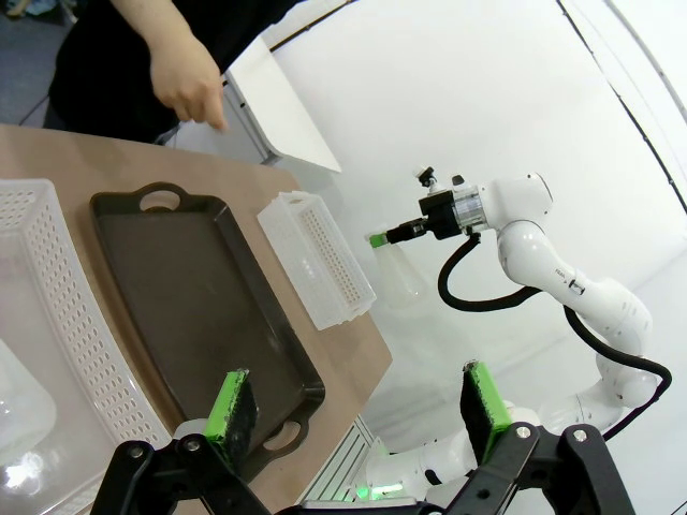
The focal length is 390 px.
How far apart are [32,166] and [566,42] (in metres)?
1.761

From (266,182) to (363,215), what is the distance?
2.589 ft

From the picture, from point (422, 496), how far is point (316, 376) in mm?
477

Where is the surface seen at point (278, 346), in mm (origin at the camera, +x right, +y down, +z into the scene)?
(-103, 135, 615)

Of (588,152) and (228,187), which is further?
(588,152)

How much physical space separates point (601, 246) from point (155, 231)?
1579 mm

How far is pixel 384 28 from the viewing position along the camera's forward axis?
1.448 m

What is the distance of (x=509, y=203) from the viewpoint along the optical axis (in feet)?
2.082

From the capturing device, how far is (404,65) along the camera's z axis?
1456 millimetres

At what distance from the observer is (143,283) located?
43.7 centimetres

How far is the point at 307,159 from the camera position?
125.5cm

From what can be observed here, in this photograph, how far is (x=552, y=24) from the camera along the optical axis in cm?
123.8

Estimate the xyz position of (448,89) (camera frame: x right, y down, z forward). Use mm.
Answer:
(427, -698, 1425)

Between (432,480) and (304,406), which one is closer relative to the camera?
(304,406)

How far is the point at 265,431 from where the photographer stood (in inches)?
19.24

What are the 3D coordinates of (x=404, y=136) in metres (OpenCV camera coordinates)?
(0.252, -0.512, 1.516)

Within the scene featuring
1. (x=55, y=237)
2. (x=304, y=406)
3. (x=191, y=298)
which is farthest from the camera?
(x=304, y=406)

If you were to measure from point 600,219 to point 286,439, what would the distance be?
1.466 meters

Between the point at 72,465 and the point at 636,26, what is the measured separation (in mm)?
2141

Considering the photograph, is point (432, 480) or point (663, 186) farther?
point (663, 186)

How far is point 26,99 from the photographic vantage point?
1181 millimetres

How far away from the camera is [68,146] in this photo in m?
0.410

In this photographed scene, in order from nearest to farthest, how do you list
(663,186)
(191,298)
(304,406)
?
1. (191,298)
2. (304,406)
3. (663,186)
